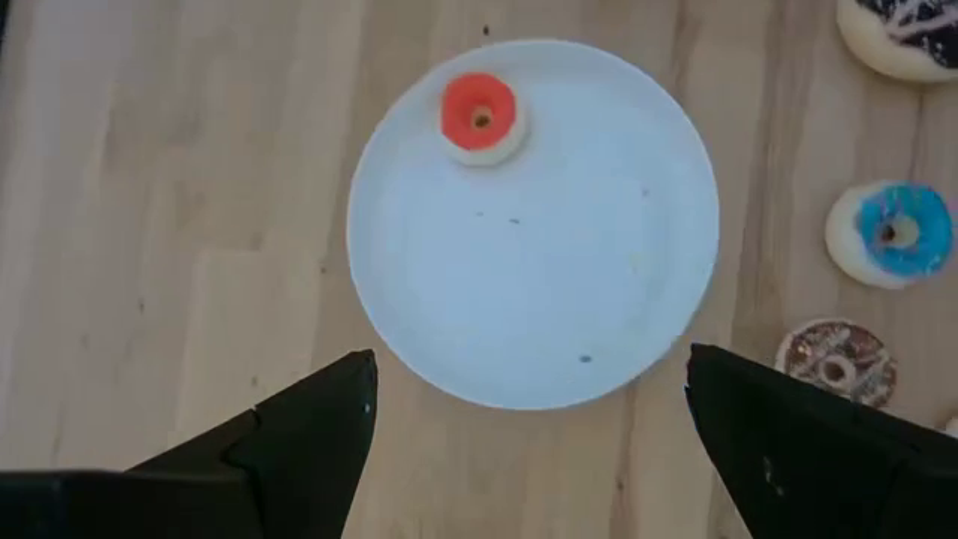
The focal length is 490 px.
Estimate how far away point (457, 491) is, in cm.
30.0
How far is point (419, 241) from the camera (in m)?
0.29
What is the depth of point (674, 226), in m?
0.26
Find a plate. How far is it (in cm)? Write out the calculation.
Position in the image: (532, 225)
Edge pixels: (348, 225), (719, 225)
Apparent size = 719 - 348 = 371 px
True size ≈ 21.2 cm
Distance from the camera = focal length * true size / apparent size = 490 * 21.2 / 371 = 28.0 cm
